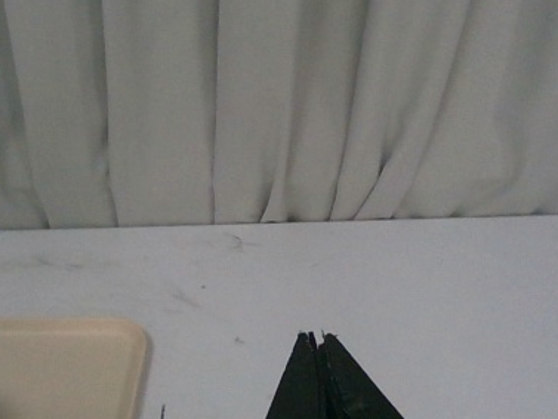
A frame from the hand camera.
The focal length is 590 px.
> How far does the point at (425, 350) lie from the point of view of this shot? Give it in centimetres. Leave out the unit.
46.9
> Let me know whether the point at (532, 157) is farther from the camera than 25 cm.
yes
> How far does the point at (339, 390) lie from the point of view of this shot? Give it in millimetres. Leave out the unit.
83
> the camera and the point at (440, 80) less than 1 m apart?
yes
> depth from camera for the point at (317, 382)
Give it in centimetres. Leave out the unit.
8.5
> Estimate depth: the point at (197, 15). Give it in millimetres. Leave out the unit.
476
